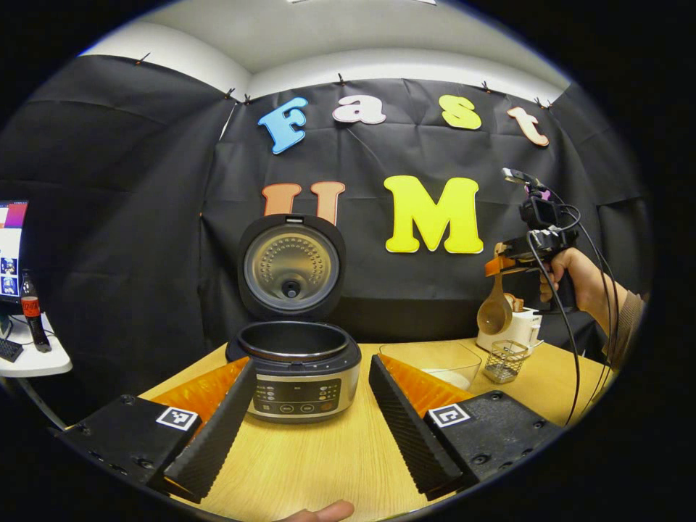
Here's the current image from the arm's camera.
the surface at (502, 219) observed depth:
64.5 centimeters
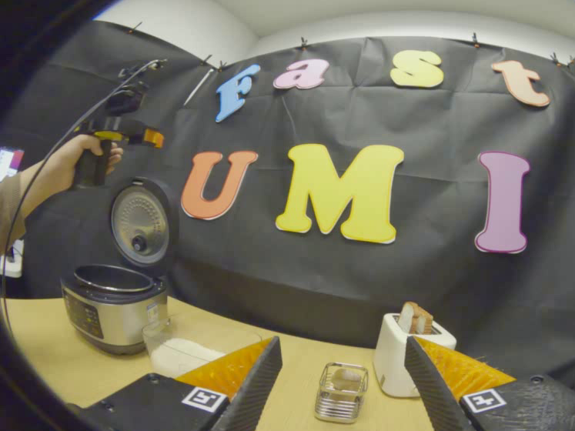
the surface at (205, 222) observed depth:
88.8 centimeters
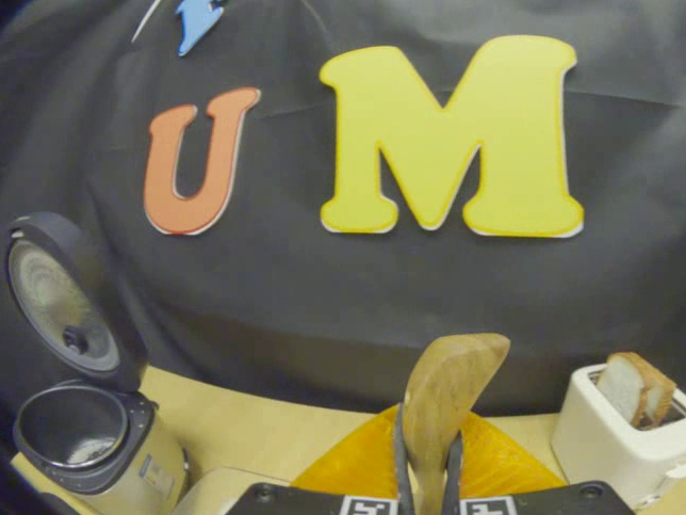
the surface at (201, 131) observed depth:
61.1 centimeters
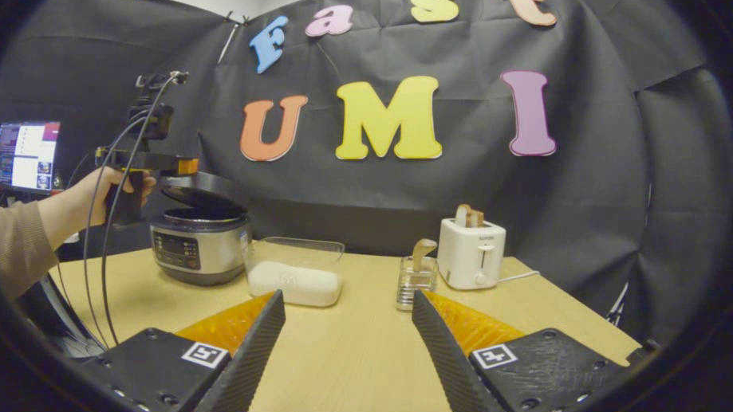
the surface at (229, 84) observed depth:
102.2 centimeters
